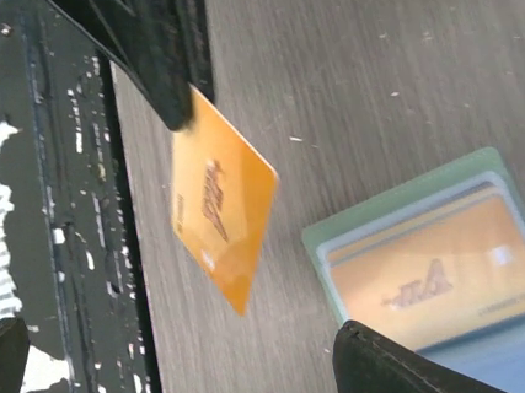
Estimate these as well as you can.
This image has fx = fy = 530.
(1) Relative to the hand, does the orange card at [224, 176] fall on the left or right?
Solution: Right
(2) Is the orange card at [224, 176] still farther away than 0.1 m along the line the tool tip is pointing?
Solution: No
